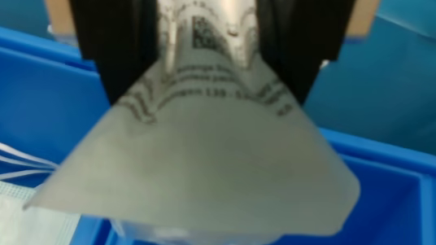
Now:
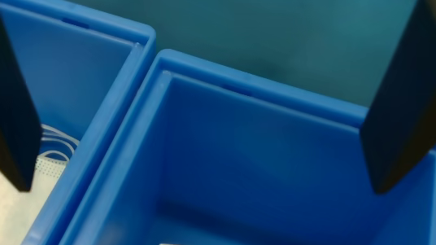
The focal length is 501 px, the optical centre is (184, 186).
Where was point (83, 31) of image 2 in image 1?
[85, 73]
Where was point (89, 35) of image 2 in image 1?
[90, 77]
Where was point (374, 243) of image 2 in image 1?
out of view
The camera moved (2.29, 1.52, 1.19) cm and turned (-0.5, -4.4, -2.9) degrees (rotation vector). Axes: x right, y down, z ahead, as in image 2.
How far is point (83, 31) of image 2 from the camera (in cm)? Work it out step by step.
Match in image 1: (85, 73)
Lens distortion: small
Without the rotation = (85, 73) rotated by (0.5, 4.4, 2.9) degrees = (130, 66)
Parallax in x = 130 - 83 = 47 px
Pixels from centre = 130 - 184 = -54 px
Depth = (focal length × move right - pixels from centre × move ahead) / parallax = (501 × 2.29 - (-54) × 1.19) / 47 = (1147.29 - (-64.26)) / 47 = 1211.55 / 47 = 25.8 cm
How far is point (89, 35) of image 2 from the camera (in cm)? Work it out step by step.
Match in image 1: (90, 77)
Lens distortion: small
Without the rotation = (90, 77) rotated by (0.5, 4.4, 2.9) degrees = (135, 70)
Parallax in x = 135 - 89 = 46 px
Pixels from centre = 135 - 184 = -49 px
Depth = (focal length × move right - pixels from centre × move ahead) / parallax = (501 × 2.29 - (-49) × 1.19) / 46 = (1147.29 - (-58.31)) / 46 = 1205.6 / 46 = 26.2 cm
